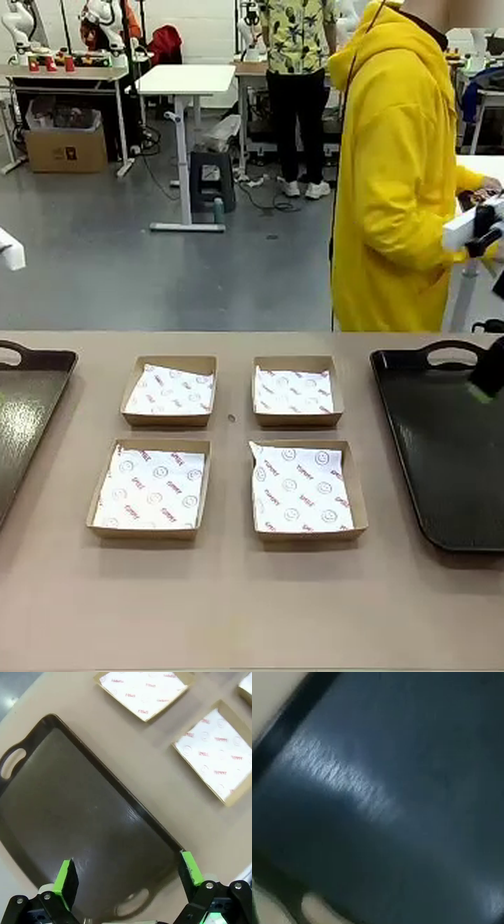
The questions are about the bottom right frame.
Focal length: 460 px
Say the depth of the black tray at (449,749). Round it.
approx. 37 centimetres

Distance of point (399,677) from the lens? Round it.
approx. 36 centimetres

Let me know the depth of point (304,754). Round it.
approx. 35 centimetres

Depth estimate for point (408,889), please. Round it.
approx. 38 centimetres

how far away is point (460,762) from the camera in this shot
Round it.
approx. 38 centimetres

distance the black tray at (449,749) and point (408,889)
Round it.
approx. 12 centimetres

